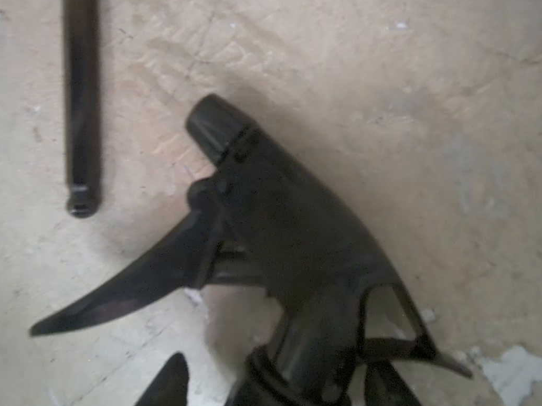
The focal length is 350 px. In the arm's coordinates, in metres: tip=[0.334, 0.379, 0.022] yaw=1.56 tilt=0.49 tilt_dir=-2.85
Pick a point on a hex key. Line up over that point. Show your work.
Hex key: at (82, 33)
Spot straight below the gripper: (276, 374)
Offset right in the picture ≈ -0.060 m
Offset up in the picture ≈ 0.089 m
Picture right, in the arm's axes = (cos(yaw), sin(yaw)) = (cos(1.56), sin(1.56)) = (0.011, 1.000)
Picture up, in the arm's axes = (-sin(yaw), cos(yaw)) = (-1.000, 0.011)
Move = offset right * picture right + offset up * picture up = -0.060 * (0.011, 1.000) + 0.089 * (-1.000, 0.011) = (-0.090, -0.059) m
Target = tip + move = (0.334, 0.379) + (-0.090, -0.059) = (0.244, 0.320) m
Length of the move = sqrt((-0.090)^2 + (-0.059)^2) = 0.108 m
Lined up before moving (within 0.02 m)? 0.108 >= 0.02, so no
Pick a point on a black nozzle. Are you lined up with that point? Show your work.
Black nozzle: at (279, 229)
Spot straight below the gripper: (276, 374)
Offset right in the picture ≈ 0.002 m
Offset up in the picture ≈ 0.037 m
Picture right, in the arm's axes = (cos(yaw), sin(yaw)) = (cos(1.56), sin(1.56)) = (0.011, 1.000)
Picture up, in the arm's axes = (-sin(yaw), cos(yaw)) = (-1.000, 0.011)
Move = offset right * picture right + offset up * picture up = 0.002 * (0.011, 1.000) + 0.037 * (-1.000, 0.011) = (-0.037, 0.002) m
Target = tip + move = (0.334, 0.379) + (-0.037, 0.002) = (0.297, 0.381) m
Length of the move = sqrt((-0.037)^2 + 0.002^2) = 0.037 m
Lined up (within 0.02 m)? 0.037 >= 0.02, so no
